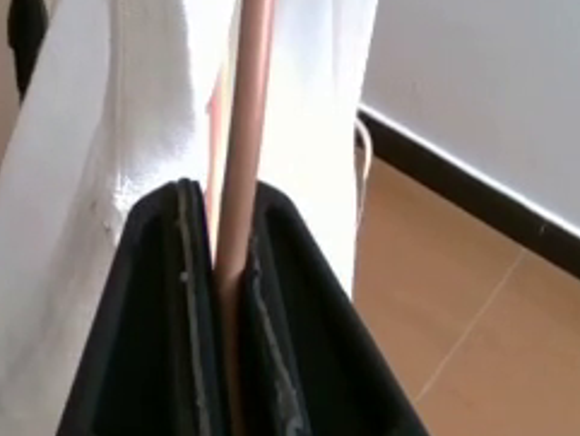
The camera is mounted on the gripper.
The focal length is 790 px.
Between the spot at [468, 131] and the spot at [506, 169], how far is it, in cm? 10.2cm.
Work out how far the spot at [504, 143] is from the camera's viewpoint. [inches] 61.3in.
